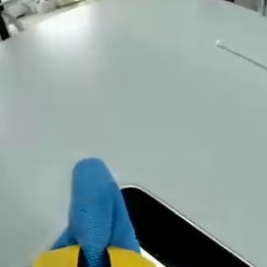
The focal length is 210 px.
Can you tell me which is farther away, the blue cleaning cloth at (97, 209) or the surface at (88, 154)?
the surface at (88, 154)
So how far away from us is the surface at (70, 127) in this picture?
20.2cm
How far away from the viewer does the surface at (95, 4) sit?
59.3cm
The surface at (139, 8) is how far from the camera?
52.5cm
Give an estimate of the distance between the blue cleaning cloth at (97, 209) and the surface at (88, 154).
7.5cm
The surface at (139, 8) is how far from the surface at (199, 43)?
28.1cm
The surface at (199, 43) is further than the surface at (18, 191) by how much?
19.4cm
